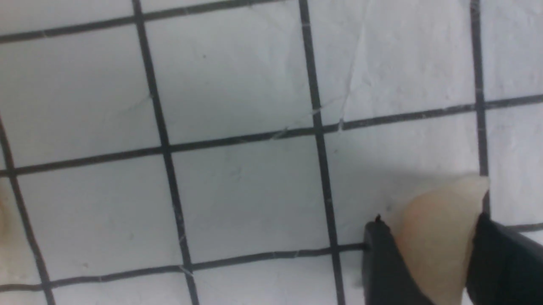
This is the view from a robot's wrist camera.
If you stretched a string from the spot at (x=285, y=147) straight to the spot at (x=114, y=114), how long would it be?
5.7 cm
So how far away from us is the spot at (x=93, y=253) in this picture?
13.6 cm
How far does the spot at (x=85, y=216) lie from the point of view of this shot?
13.4 cm
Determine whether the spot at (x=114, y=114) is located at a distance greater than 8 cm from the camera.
yes
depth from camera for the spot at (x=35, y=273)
13.8 cm
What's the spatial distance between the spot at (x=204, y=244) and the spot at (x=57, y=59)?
7.8 cm
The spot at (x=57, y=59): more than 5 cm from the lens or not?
yes
